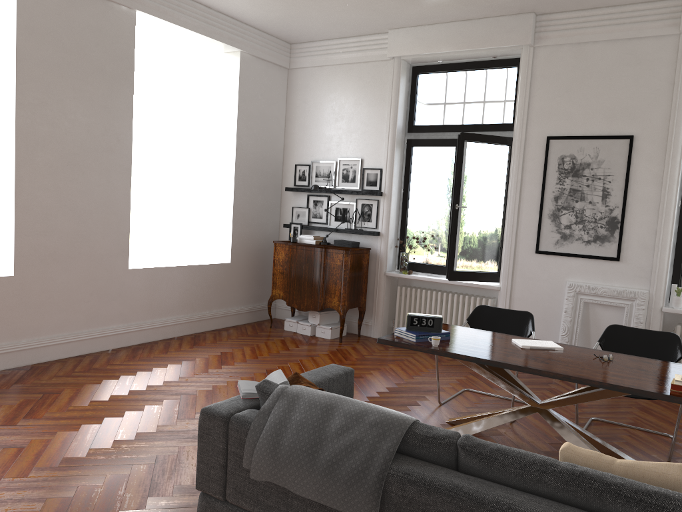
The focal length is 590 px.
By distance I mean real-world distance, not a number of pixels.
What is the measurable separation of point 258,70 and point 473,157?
10.5 feet

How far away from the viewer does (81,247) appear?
19.9 ft

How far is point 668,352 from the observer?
15.7 ft

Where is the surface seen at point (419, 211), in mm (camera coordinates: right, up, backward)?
(1040, 769, -7851)

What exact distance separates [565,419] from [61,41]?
5568mm

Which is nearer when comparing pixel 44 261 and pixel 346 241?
pixel 44 261

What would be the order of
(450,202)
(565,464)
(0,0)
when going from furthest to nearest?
(450,202)
(0,0)
(565,464)

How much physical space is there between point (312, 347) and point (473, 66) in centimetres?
400

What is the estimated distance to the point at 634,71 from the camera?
20.2ft

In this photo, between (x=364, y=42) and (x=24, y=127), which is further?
(x=364, y=42)

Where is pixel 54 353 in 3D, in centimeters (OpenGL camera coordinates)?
(-287, -84, -593)

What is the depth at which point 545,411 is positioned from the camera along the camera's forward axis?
4261mm

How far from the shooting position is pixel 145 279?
6.80 m

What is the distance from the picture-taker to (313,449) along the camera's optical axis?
2.64 m

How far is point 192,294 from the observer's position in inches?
293

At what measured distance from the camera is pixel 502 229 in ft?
23.6

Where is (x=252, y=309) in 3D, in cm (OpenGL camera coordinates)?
(-126, -58, -843)

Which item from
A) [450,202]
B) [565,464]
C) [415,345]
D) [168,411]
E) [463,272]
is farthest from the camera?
[450,202]

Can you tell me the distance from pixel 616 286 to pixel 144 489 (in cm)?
515

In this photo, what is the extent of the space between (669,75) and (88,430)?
20.5 feet

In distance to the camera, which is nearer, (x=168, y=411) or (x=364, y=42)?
(x=168, y=411)

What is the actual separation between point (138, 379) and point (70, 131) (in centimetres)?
254

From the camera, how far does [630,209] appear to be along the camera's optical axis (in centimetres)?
624
